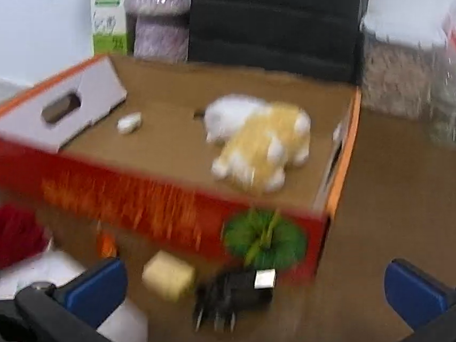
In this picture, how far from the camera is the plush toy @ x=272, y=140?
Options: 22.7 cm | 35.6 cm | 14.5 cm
35.6 cm
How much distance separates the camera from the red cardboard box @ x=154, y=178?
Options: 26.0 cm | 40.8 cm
26.0 cm
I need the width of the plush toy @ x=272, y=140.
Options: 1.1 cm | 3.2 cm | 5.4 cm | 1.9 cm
5.4 cm
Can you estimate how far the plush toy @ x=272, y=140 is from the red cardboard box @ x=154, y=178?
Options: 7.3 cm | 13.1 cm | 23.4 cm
13.1 cm
